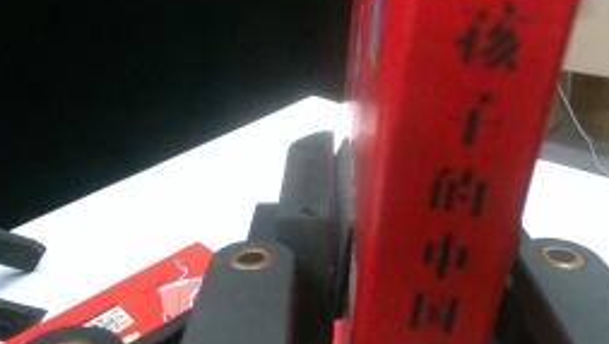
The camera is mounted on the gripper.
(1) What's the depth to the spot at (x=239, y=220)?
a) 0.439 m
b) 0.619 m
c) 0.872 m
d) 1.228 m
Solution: a)
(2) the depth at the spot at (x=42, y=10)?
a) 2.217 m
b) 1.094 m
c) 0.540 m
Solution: b)
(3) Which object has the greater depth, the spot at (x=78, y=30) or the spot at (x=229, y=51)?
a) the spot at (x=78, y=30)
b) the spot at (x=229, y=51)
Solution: b)
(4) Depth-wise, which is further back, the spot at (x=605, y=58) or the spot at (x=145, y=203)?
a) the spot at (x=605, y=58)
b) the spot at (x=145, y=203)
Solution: a)
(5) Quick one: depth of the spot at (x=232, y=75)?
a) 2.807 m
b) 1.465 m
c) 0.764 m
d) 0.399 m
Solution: b)
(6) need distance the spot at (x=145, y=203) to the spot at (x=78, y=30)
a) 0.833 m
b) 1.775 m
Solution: a)
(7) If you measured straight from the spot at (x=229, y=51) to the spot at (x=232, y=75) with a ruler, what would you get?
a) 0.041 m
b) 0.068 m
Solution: b)
